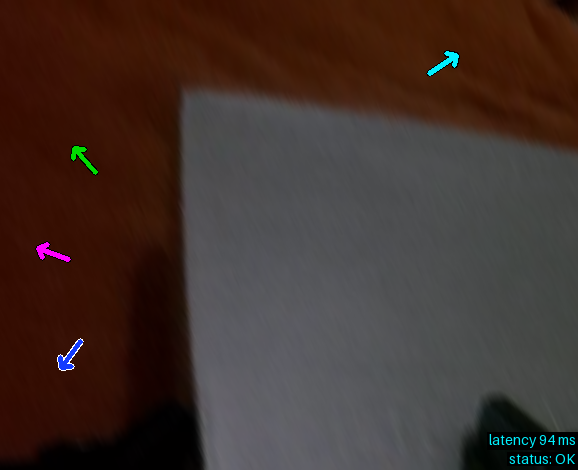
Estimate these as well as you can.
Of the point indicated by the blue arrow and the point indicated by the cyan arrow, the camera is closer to the point indicated by the blue arrow.
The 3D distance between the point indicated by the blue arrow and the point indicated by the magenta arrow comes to 62 mm.
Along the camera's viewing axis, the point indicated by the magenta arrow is 282 mm out.
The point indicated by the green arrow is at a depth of 317 mm.
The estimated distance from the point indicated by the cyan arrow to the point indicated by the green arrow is 329 mm.
